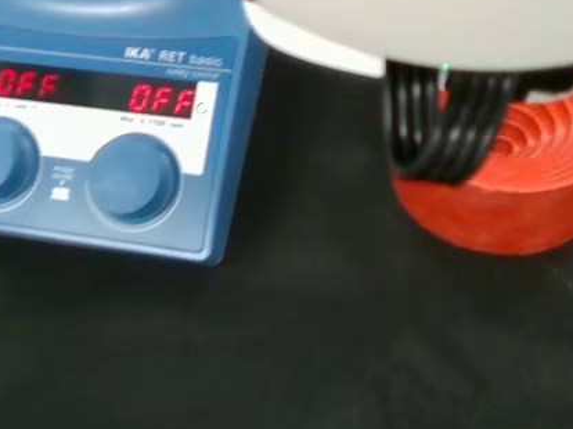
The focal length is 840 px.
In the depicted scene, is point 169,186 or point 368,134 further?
point 368,134

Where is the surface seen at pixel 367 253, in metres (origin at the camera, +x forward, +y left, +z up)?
(0.357, -0.034, -0.017)

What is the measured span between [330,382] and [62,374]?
0.362 ft

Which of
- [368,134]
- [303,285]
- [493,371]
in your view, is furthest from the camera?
[368,134]

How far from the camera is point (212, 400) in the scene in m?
0.332

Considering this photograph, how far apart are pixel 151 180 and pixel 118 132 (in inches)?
1.25

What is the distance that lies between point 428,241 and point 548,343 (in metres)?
0.063

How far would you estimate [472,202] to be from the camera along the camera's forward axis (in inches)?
12.82

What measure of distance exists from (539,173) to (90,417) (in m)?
0.199

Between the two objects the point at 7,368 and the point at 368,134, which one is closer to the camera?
the point at 7,368

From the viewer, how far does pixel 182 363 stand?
1.120 feet

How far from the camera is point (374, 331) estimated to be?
0.339 metres

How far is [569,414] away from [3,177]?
0.784 feet

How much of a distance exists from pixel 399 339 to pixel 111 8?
0.603 feet

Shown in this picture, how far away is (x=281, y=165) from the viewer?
0.385 meters

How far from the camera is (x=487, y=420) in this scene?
0.317 meters

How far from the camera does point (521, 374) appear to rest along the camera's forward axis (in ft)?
1.064

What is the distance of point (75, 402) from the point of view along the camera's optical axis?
0.338 m

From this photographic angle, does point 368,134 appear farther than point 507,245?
Yes

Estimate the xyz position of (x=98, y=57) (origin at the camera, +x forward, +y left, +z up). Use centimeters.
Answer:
(36.0, 8.0, 6.7)

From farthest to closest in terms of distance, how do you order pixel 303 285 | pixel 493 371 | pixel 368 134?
1. pixel 368 134
2. pixel 303 285
3. pixel 493 371

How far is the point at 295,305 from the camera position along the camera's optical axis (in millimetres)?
349

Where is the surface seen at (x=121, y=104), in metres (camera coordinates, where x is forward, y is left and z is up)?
(0.354, 0.069, 0.046)
